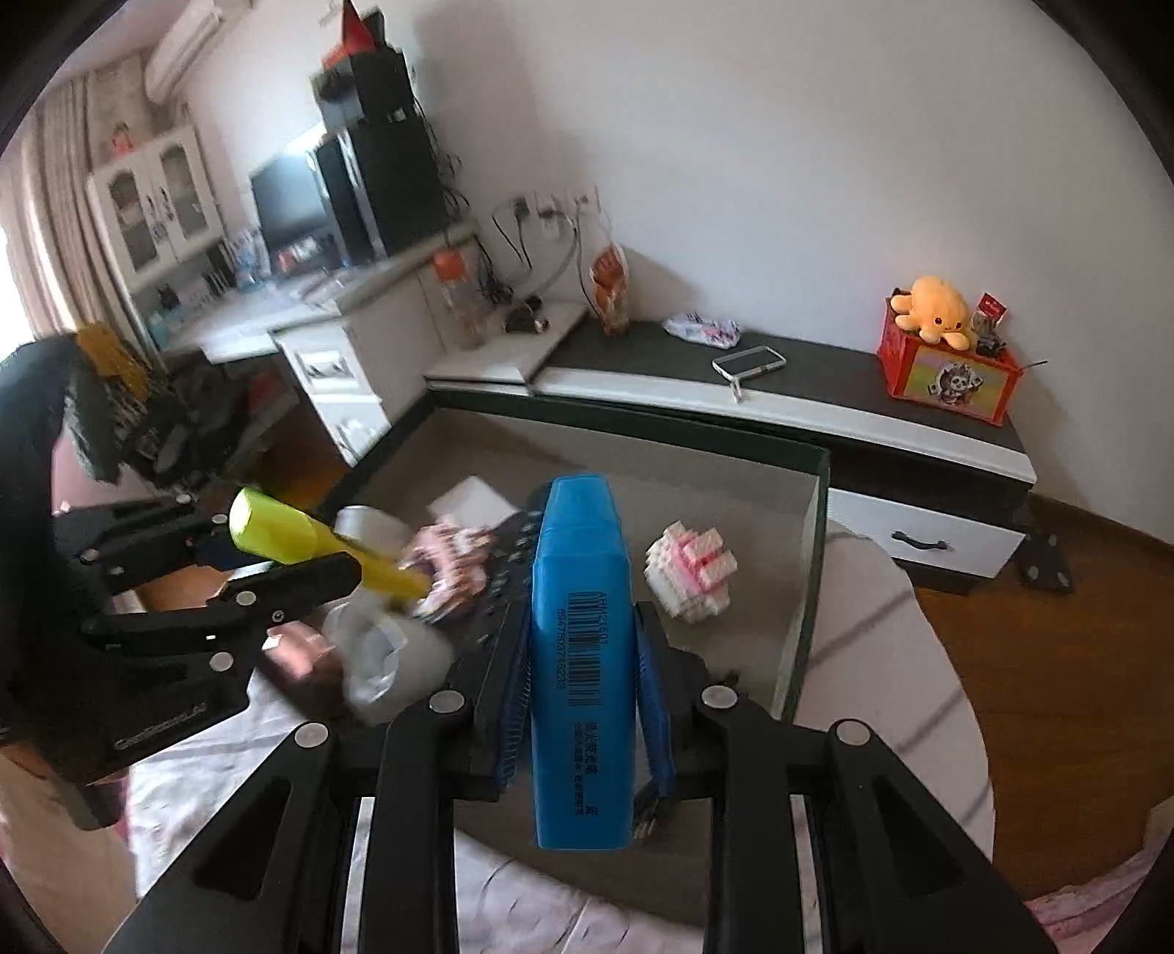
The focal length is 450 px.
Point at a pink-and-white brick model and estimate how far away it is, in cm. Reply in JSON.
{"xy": [690, 569], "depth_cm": 18.5}
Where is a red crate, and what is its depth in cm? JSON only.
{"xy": [947, 375], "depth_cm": 68.6}
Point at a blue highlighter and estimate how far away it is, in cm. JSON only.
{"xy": [582, 646], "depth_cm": 10.1}
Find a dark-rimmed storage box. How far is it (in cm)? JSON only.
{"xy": [804, 588], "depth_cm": 18.5}
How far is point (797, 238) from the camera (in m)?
0.813
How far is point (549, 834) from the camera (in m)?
0.081
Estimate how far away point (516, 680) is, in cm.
8.6
